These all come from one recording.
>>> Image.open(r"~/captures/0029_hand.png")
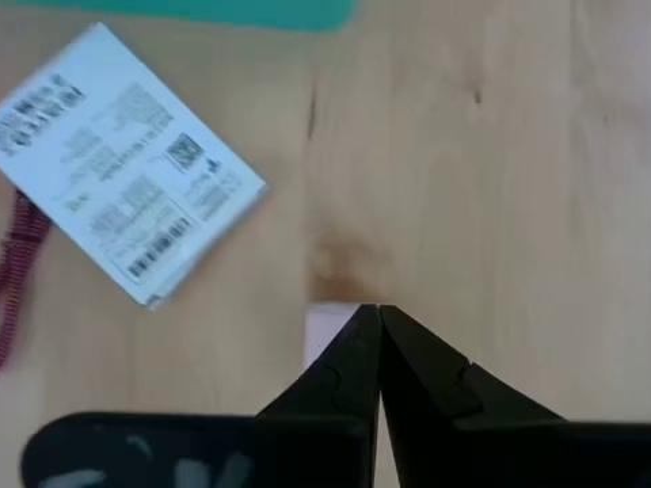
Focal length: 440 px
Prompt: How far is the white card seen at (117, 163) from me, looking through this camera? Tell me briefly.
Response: Maybe 8.1 inches.

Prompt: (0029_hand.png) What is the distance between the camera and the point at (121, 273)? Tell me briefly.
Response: It's roughly 7.9 inches from the lens.

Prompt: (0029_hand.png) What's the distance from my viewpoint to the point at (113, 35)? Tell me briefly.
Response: Maybe 8.4 inches.

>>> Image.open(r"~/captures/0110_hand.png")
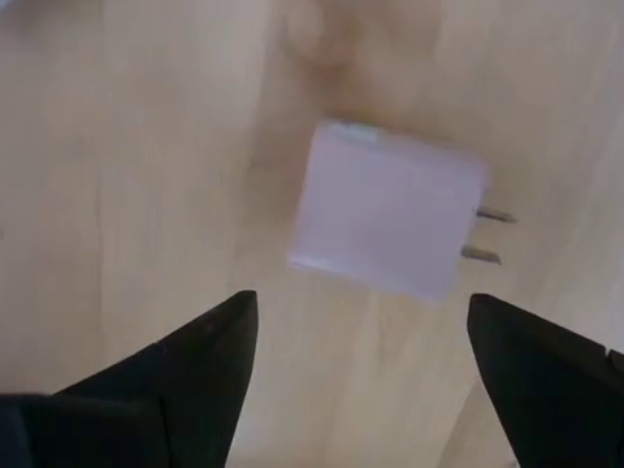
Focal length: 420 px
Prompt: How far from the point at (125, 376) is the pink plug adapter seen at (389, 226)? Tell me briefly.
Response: Around 2.3 inches.

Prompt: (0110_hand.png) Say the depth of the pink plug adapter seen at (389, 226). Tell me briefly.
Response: I'd estimate 3.6 inches.

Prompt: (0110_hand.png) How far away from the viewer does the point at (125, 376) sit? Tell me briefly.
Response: About 2.5 inches from the camera.

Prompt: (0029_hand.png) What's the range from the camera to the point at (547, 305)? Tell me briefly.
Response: I'd estimate 8.8 inches.

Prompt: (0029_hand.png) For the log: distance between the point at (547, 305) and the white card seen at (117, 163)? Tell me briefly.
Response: About 8.8 inches.

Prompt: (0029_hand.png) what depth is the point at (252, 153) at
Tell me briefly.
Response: It's about 9.0 inches away.

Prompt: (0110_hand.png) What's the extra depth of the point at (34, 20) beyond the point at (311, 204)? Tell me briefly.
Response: Looks like 0.9 inches.

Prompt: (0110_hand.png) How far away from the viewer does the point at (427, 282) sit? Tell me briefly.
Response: It's 3.8 inches away.

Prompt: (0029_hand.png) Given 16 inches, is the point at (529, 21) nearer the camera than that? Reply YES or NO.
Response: YES.

